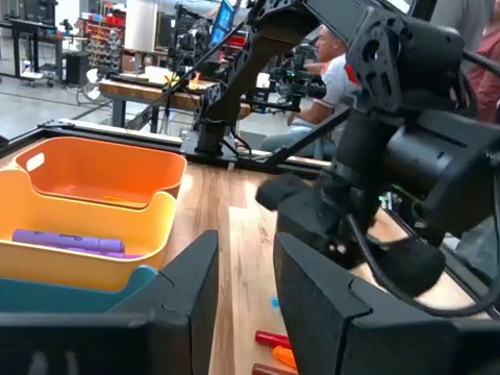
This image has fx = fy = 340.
Compared with the fingertips, the purple marker at (70,242) sits off to the side by 17 cm to the left.
Along the tool axis, the purple marker at (70,242) sits beyond the tool tip by 22 cm.
